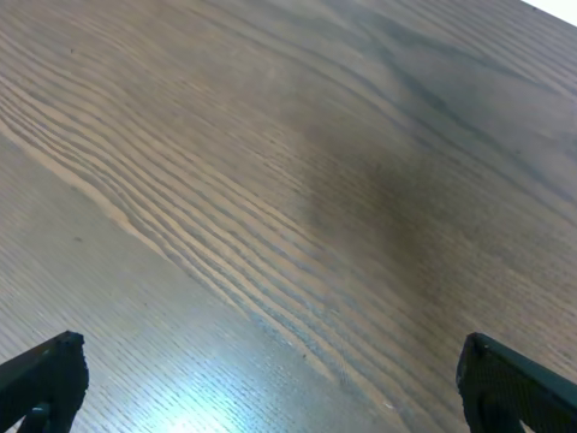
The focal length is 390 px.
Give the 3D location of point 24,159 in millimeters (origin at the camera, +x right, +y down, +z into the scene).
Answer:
(-227, -49, 322)

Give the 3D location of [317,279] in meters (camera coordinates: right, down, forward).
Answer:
(0.022, 0.047, 0.295)

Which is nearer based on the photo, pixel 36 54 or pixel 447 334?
pixel 447 334

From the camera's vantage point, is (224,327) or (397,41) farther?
(397,41)

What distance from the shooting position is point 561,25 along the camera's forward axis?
0.34m

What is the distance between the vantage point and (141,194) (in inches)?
12.32

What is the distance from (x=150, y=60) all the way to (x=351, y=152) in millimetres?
196

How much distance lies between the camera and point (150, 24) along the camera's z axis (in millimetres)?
351

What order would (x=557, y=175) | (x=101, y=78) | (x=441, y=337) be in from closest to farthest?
(x=441, y=337) → (x=557, y=175) → (x=101, y=78)

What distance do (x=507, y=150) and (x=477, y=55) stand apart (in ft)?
0.28

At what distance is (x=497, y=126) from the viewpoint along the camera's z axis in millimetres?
321

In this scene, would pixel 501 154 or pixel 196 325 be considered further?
pixel 501 154

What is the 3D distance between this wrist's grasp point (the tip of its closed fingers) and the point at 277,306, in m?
0.20

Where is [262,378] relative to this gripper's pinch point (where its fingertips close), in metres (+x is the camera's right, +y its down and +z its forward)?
(-0.012, 0.082, 0.185)

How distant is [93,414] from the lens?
275 mm

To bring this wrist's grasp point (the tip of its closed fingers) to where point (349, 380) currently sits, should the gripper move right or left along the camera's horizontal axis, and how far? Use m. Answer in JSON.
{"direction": "right", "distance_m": 0.049}

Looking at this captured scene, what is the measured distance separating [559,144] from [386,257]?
165 mm

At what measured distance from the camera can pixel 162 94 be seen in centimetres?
33.4

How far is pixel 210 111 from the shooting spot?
0.33 m

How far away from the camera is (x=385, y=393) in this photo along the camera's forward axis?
0.28m

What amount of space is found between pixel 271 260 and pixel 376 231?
0.08 meters

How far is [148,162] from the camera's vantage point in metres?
0.32

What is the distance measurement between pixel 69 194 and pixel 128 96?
98mm

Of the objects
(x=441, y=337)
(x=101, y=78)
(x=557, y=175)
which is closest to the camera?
(x=441, y=337)

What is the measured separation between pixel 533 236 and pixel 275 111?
221 millimetres

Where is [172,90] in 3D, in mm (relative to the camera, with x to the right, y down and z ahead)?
(-101, -109, 334)

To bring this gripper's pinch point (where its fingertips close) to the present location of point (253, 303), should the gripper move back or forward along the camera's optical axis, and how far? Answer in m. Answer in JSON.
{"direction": "forward", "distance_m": 0.197}
